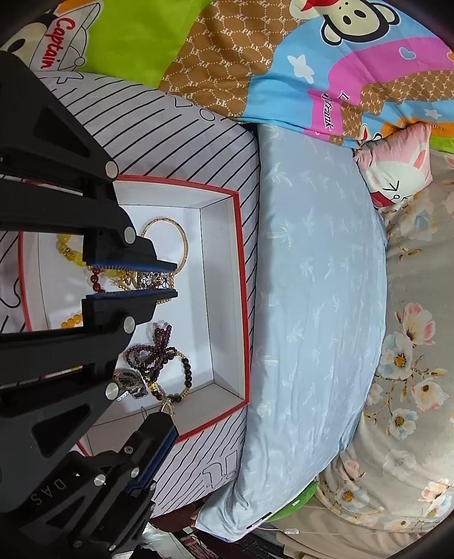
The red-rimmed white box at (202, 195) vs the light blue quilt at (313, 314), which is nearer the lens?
the red-rimmed white box
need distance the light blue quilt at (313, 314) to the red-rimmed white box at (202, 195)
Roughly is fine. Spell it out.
two hundred seventy-nine millimetres
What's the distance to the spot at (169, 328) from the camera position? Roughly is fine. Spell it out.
two hundred eleven millimetres
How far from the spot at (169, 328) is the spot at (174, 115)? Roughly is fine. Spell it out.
two hundred fifty-two millimetres
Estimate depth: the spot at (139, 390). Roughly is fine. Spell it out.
one hundred eighty-six millimetres
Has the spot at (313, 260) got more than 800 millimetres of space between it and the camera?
no
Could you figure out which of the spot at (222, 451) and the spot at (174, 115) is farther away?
the spot at (222, 451)
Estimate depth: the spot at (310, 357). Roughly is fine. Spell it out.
three hundred sixty-three millimetres
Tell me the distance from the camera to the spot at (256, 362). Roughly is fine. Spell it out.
two hundred eighty-one millimetres
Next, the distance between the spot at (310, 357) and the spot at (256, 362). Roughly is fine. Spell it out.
one hundred forty-five millimetres
